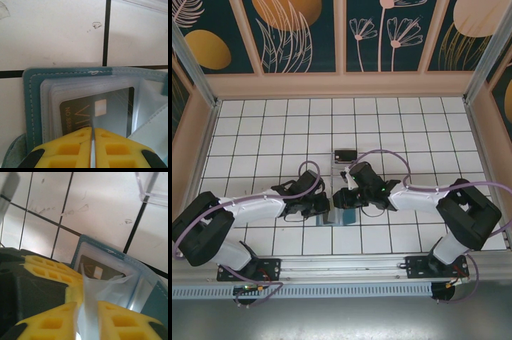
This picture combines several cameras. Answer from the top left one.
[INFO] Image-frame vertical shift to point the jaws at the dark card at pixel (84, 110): up
